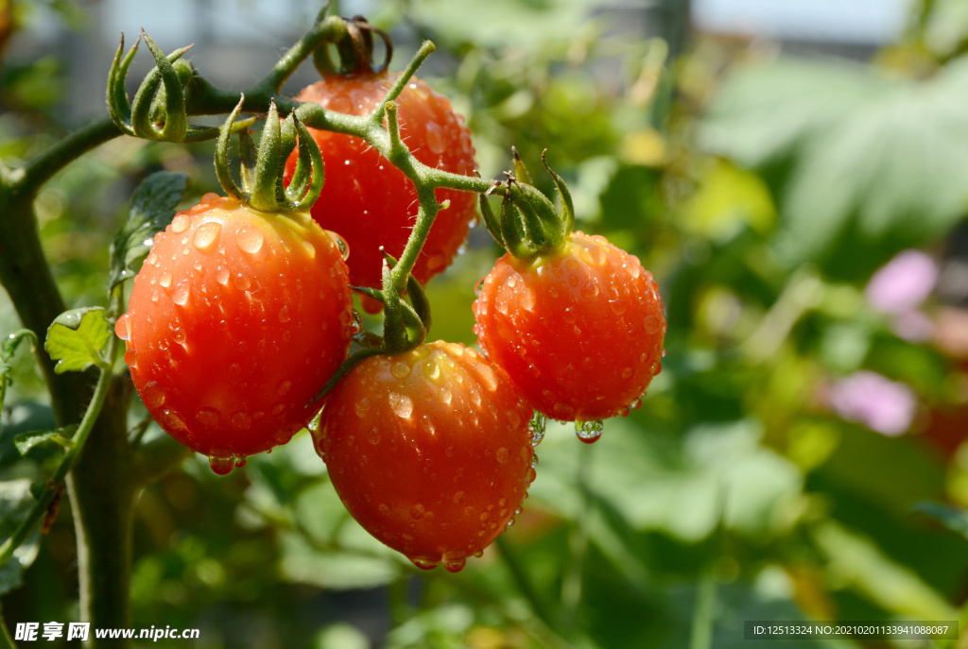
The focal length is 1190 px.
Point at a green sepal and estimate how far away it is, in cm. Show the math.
Location: (170, 97)
Endpoints: (154, 42), (160, 139)
Span in the image = √((160 - 154)² + (139 - 42)²) = 97 px
Physical span ≈ 1.3 cm
Depth = focal length · physical span / span in the image = 1190 · 1.3 / 97 = 15.9 cm
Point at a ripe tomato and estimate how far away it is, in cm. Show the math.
Location: (236, 327)
Endpoints: (213, 469), (266, 213)
Span in the image = √((266 - 213)² + (469 - 213)²) = 261 px
Physical span ≈ 3.6 cm
Depth = focal length · physical span / span in the image = 1190 · 3.6 / 261 = 16.4 cm
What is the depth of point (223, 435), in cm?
16.7
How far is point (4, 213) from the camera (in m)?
0.183
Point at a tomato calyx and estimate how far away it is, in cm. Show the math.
Location: (271, 163)
Endpoints: (219, 128), (319, 196)
Span in the image = √((319 - 219)² + (196 - 128)²) = 121 px
Physical span ≈ 1.7 cm
Depth = focal length · physical span / span in the image = 1190 · 1.7 / 121 = 16.7 cm
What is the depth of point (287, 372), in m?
0.166
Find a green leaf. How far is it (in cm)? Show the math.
Location: (145, 222)
Endpoints: (108, 291), (172, 172)
Span in the image = √((172 - 108)² + (291 - 172)²) = 135 px
Physical span ≈ 2.2 cm
Depth = focal length · physical span / span in the image = 1190 · 2.2 / 135 = 19.4 cm
